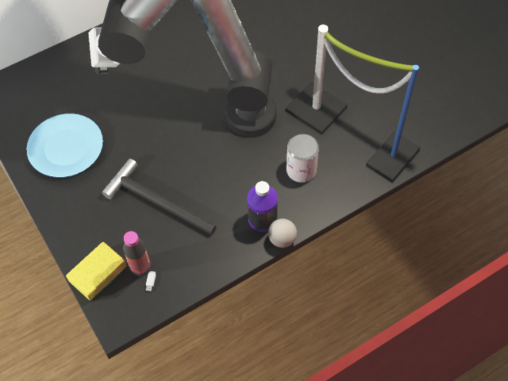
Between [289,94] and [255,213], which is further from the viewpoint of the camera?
[289,94]

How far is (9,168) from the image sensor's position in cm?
192.7

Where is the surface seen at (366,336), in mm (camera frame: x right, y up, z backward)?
(367, -476, -2521)

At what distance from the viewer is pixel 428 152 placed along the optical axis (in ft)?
6.325

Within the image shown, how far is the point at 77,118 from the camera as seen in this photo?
198.3 centimetres

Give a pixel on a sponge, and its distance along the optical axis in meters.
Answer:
[97,271], 1.741 meters

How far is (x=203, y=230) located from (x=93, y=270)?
0.884ft

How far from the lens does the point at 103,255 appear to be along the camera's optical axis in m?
1.762

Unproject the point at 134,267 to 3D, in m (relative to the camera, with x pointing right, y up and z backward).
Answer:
(-0.268, -0.172, -1.730)

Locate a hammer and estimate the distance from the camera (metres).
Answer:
[153,198], 1.849 metres

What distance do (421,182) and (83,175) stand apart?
4.484ft

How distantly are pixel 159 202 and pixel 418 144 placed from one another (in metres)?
0.664

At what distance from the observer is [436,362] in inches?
76.86

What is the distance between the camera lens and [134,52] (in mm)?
1611

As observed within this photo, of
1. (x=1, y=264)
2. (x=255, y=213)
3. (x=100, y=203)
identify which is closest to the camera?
(x=255, y=213)

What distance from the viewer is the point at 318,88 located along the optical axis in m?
1.907

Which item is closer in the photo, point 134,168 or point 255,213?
point 255,213

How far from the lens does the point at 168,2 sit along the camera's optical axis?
1565 millimetres

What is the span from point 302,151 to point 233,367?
95.8 cm
